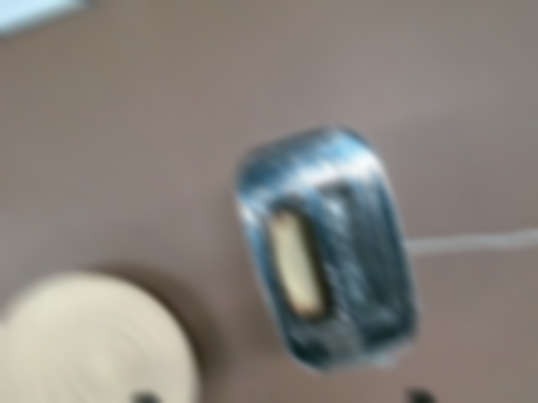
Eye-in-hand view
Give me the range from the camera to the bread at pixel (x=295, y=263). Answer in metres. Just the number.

0.395

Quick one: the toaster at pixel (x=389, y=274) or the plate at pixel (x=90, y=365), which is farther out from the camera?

plate

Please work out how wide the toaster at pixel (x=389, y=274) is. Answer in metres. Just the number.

0.153

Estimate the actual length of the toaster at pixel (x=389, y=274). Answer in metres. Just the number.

0.246

